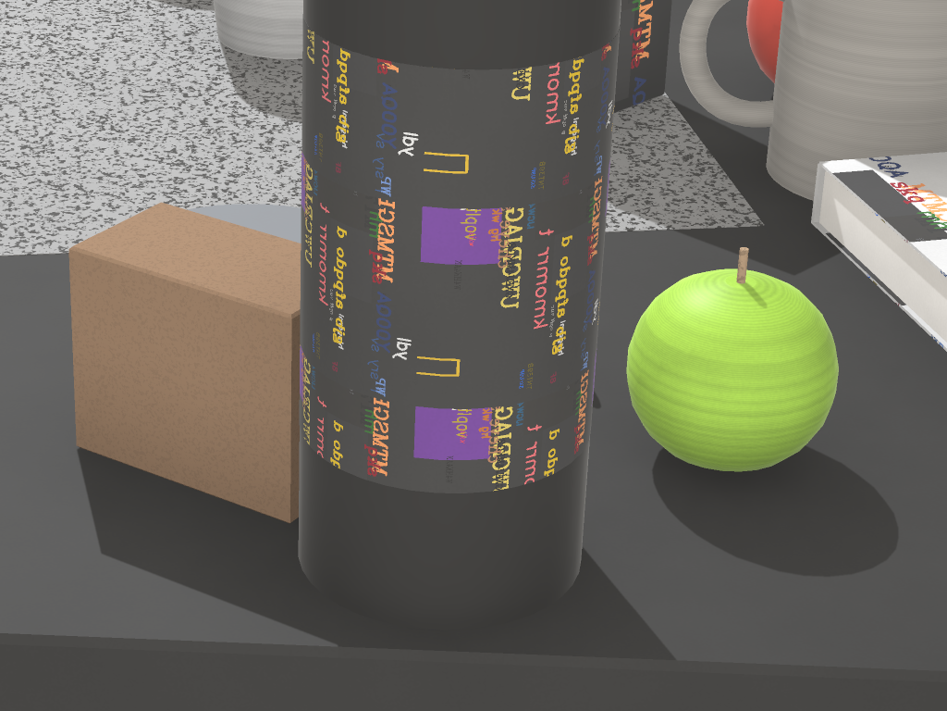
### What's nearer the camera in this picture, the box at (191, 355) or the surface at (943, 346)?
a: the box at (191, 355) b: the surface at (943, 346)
a

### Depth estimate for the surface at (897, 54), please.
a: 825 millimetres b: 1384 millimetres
a

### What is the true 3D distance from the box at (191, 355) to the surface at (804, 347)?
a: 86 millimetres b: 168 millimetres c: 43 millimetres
b

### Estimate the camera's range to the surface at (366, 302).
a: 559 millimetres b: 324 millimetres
a

